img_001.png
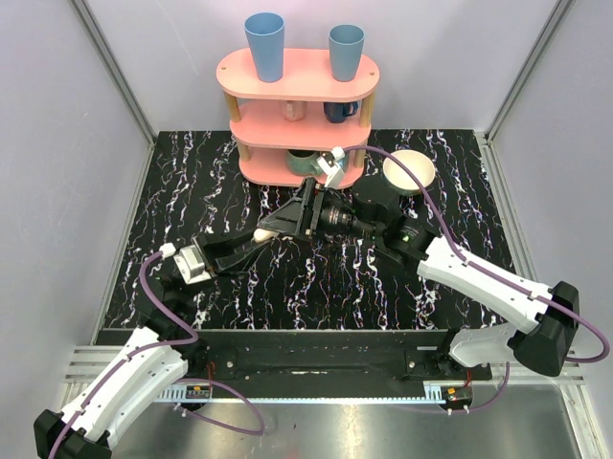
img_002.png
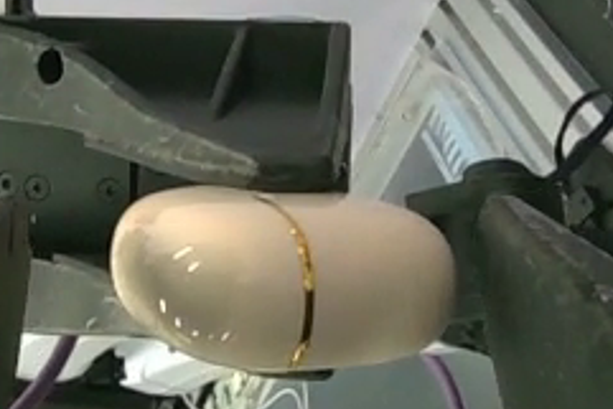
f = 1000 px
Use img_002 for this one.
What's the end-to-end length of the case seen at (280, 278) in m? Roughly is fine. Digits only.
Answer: 0.05
